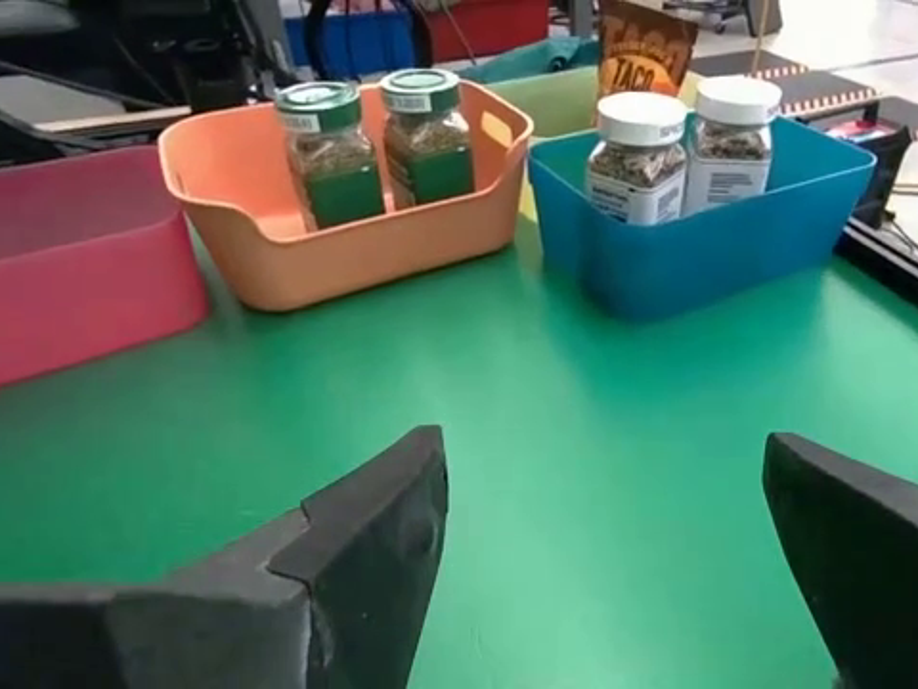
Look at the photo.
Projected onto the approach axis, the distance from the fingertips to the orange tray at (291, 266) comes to 23.4 cm.
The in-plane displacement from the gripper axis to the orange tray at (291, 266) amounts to 15.3 cm left and 2.0 cm down.
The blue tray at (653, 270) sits 22.8 cm from the gripper's fingertips.
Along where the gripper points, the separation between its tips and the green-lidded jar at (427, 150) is 27.0 cm.
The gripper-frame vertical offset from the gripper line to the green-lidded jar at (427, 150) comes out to 3.8 cm up.
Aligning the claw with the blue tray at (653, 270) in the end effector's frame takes 4.2 cm right and 2.0 cm down.
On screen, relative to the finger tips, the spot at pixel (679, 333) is higher.
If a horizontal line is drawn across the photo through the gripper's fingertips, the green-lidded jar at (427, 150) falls above it.
